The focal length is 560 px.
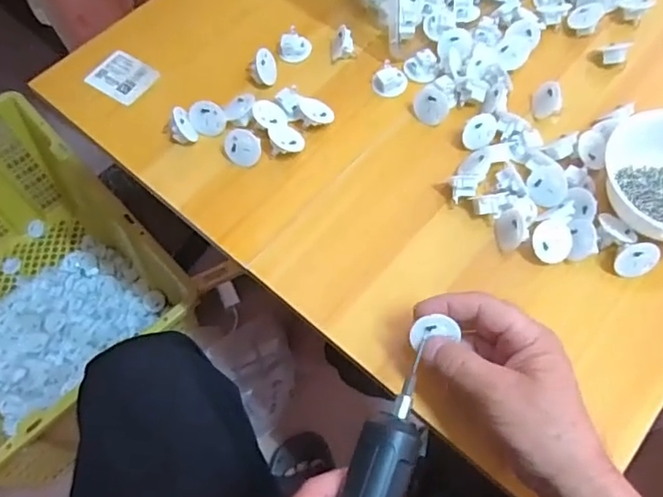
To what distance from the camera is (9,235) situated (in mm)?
1017

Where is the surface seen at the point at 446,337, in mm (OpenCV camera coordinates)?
(76, 58, 370)

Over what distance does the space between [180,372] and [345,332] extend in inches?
5.63

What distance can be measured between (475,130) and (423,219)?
9.0cm

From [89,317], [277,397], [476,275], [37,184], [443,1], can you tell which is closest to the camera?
[476,275]

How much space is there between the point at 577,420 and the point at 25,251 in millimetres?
976

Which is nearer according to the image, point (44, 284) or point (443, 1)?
point (443, 1)

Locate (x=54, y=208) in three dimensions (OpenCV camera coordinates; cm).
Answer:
(-50.5, -7.3, 102.6)

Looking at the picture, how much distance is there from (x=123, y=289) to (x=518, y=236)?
67.9cm

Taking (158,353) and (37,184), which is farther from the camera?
(37,184)

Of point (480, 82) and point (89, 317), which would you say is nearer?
point (480, 82)

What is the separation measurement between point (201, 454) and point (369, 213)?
24.4 cm

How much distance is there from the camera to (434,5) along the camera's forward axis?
0.55 m

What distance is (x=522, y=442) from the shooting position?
1.040ft

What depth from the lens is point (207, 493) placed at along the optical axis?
458 millimetres

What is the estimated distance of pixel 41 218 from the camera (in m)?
1.02

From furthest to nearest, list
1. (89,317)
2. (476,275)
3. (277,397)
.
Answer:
(89,317)
(277,397)
(476,275)

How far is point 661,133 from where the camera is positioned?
0.47m

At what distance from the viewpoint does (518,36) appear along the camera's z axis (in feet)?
1.75

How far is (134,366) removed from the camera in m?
0.47

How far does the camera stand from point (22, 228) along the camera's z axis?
1020 mm

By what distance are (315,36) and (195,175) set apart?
19.2 centimetres

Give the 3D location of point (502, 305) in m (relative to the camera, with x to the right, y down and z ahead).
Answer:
(0.109, 0.036, 0.357)
